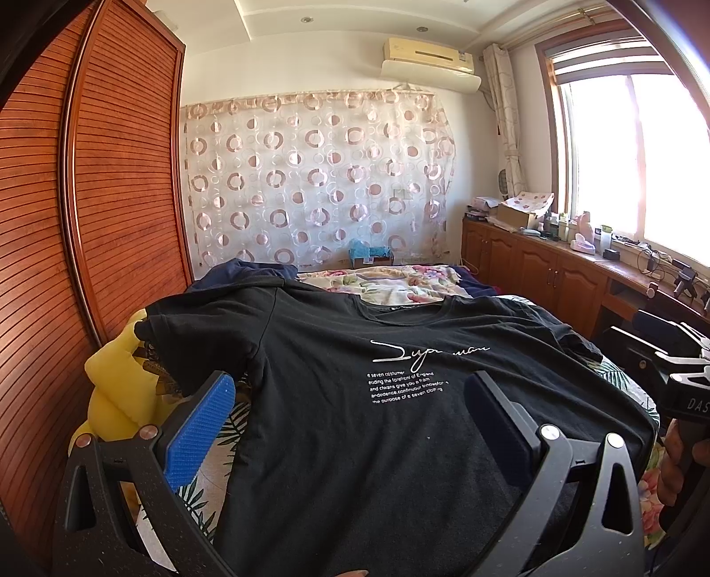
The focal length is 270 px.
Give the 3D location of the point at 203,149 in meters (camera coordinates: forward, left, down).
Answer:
(1.608, 1.068, -1.109)

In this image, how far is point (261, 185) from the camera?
179.4 cm

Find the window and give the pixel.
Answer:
[635,156]

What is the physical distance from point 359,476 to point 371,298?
0.944 m

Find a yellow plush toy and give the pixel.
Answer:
[116,395]

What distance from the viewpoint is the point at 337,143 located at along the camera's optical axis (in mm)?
1751

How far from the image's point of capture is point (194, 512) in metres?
0.156

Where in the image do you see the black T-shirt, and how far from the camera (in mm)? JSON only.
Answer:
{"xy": [355, 400], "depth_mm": 288}

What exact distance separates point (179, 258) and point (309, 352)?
1.018 meters

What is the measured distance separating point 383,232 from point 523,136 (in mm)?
1433

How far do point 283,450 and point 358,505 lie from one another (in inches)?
3.37

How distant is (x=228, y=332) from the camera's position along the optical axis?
10.61 inches

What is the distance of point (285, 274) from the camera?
45.0 cm

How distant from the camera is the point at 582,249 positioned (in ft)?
3.602

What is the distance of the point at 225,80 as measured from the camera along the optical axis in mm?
1427

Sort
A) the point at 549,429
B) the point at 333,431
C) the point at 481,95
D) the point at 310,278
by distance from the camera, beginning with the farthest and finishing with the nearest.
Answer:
1. the point at 481,95
2. the point at 310,278
3. the point at 333,431
4. the point at 549,429

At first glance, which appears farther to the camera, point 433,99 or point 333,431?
point 433,99

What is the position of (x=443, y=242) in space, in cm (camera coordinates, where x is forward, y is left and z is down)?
(211.6, -76.8, -47.2)

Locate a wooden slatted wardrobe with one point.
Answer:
[89, 222]

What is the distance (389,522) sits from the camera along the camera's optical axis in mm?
156

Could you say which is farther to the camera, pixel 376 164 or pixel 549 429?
pixel 376 164
